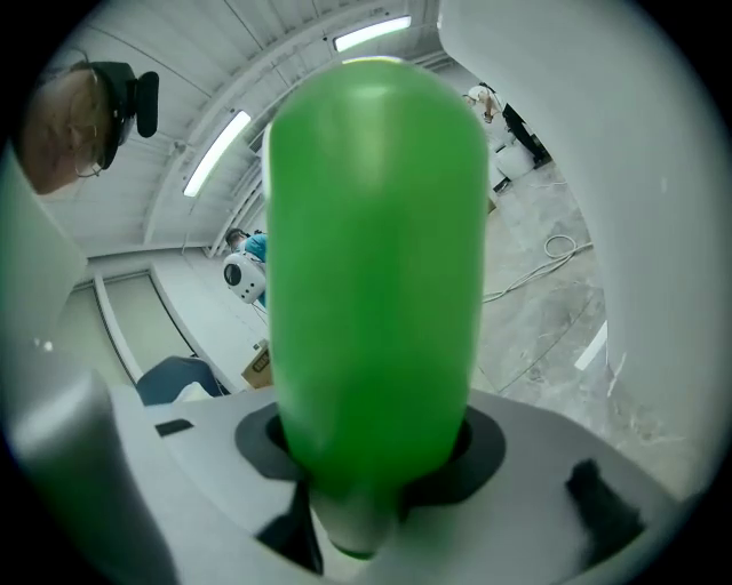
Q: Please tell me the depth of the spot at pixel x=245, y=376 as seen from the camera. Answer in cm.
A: The spot at pixel x=245, y=376 sits about 170.7 centimetres away.
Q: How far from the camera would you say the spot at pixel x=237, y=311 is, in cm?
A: Around 242.1 centimetres.
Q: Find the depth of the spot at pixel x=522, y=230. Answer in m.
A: It's about 0.833 metres away.
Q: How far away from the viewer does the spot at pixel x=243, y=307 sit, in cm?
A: It's roughly 256.6 centimetres from the lens.
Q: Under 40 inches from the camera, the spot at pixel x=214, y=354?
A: no
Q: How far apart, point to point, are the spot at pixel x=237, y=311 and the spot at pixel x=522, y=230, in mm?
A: Approximately 3558 millimetres.
